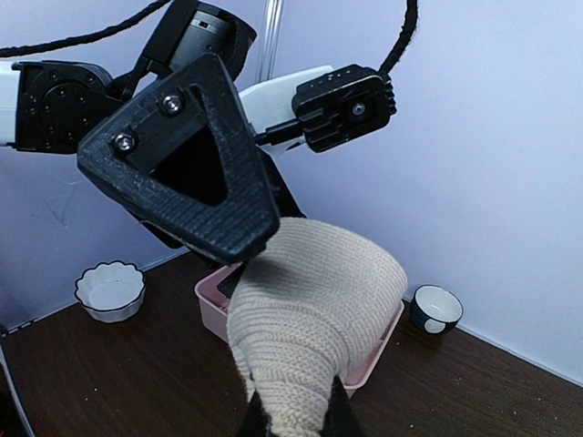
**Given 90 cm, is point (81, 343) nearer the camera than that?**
yes

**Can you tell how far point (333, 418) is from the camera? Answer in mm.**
63 mm

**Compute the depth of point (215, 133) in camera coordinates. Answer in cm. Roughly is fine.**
8 cm

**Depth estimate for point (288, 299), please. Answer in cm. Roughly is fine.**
9 cm

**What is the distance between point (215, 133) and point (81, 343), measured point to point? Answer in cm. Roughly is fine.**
53 cm

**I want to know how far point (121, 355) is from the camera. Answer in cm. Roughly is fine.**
41 cm

